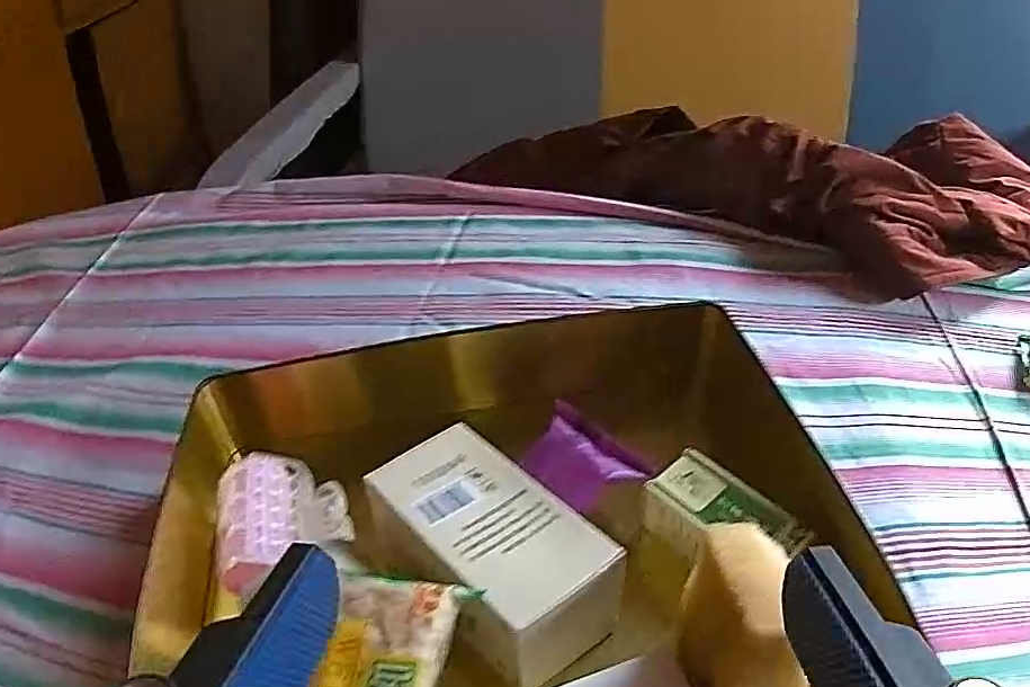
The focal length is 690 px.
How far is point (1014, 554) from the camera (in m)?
0.28
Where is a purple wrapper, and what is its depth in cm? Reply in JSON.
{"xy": [574, 462], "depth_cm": 29.9}
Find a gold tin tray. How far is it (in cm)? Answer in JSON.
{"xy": [450, 366], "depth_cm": 35.3}
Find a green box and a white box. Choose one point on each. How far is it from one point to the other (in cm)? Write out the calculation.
Green box: pixel (709, 496), depth ≈ 28.6 cm
White box: pixel (495, 546), depth ≈ 24.3 cm
Gap in the image plane ≈ 8.7 cm
Depth gap = 28.6 - 24.3 = 4.3 cm
Straight-line distance = sqrt(gap in the image plane^2 + depth gap^2) = sqrt(8.7^2 + 4.3^2) = 9.7 cm
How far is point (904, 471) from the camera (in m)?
0.33
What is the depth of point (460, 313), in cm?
44.4
